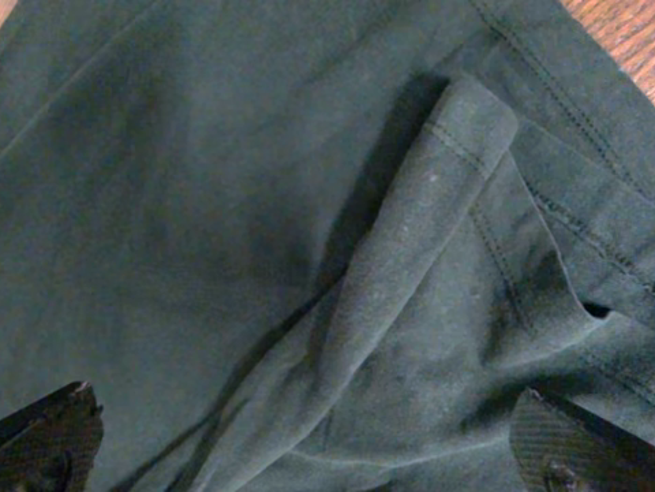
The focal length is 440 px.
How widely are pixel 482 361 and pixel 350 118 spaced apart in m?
0.123

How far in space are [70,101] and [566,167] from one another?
0.859 feet

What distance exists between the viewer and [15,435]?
66 millimetres

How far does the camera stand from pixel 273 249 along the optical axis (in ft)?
0.727

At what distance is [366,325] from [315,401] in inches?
2.10

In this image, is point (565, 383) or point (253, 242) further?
point (253, 242)

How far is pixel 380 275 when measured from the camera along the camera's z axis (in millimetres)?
187

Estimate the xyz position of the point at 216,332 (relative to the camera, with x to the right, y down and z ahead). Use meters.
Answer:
(-0.060, 0.047, 0.236)

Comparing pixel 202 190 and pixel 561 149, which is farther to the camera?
pixel 202 190

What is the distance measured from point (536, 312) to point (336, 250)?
0.089 metres

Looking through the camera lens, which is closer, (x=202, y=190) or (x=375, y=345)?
(x=375, y=345)

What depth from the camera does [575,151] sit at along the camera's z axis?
17.9cm

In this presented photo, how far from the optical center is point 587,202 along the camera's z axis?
0.180m

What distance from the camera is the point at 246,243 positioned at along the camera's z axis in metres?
0.226

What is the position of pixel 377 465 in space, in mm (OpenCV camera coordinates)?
(24, 105, 213)

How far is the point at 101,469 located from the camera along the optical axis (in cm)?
27.1

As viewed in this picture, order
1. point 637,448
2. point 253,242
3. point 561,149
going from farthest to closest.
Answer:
point 253,242
point 561,149
point 637,448

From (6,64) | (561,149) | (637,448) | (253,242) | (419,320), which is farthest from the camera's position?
(6,64)

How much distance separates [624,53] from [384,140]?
96 mm

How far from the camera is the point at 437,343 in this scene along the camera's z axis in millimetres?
200

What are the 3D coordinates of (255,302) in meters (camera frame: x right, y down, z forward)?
(-0.037, 0.029, 0.227)

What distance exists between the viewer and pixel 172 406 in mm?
250
